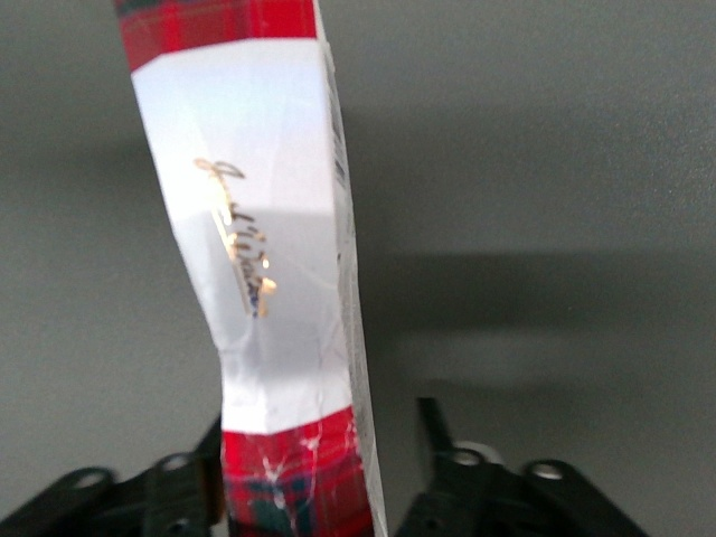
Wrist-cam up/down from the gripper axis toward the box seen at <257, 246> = up
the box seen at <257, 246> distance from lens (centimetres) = 8
